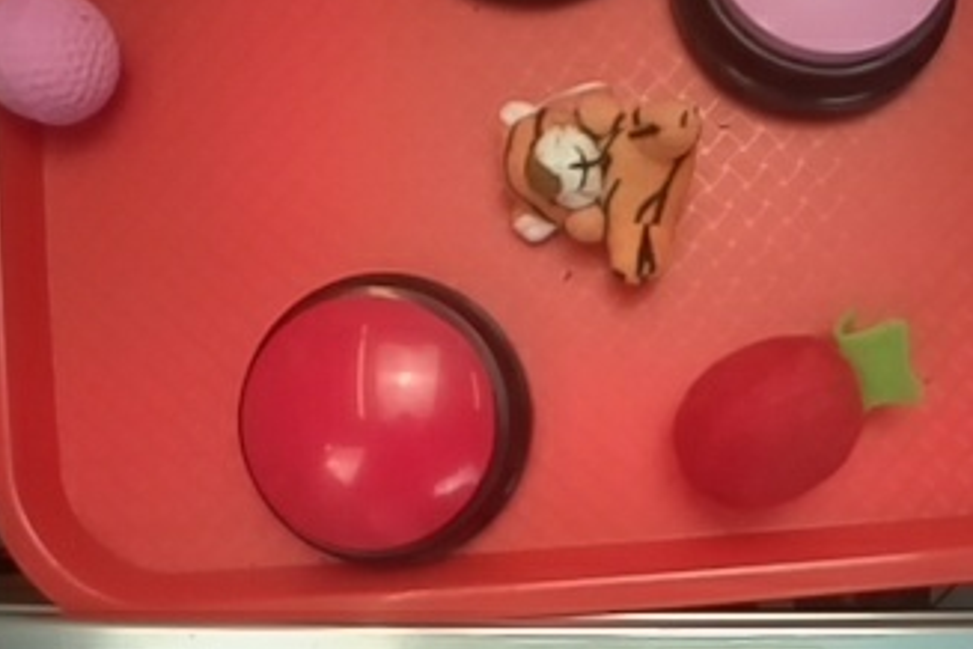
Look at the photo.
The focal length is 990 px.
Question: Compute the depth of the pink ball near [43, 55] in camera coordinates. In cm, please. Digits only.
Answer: 27.2

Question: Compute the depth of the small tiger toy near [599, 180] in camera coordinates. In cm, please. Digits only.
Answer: 27.5

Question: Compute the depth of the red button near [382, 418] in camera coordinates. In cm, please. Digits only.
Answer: 26.7

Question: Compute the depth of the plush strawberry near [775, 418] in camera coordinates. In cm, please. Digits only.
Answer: 26.4

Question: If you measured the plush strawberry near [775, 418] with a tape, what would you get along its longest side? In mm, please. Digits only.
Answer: 71

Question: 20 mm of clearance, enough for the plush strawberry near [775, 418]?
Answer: nope

